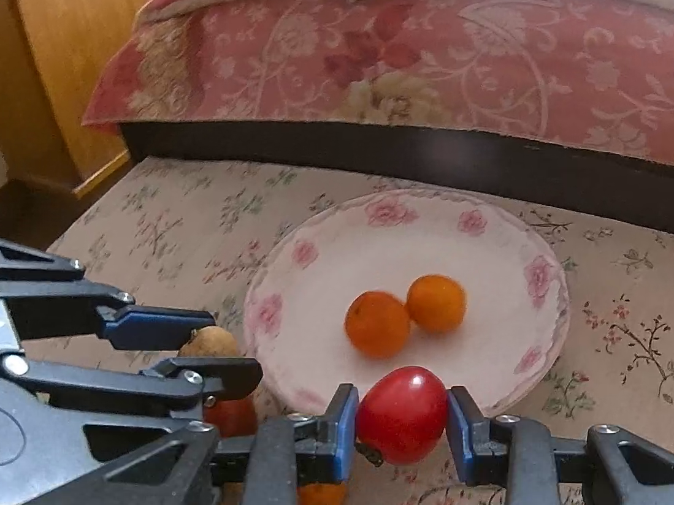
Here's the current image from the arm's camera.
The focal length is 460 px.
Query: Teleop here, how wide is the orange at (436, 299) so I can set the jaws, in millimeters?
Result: 33 mm
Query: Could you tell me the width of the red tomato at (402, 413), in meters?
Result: Just about 0.025 m.
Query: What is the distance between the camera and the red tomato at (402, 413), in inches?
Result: Approximately 5.1 in.
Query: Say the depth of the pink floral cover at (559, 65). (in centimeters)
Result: Estimated at 27.8 cm.
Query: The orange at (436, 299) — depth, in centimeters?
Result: Looks like 24.5 cm.
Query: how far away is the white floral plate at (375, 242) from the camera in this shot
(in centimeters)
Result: Looks like 31.4 cm.
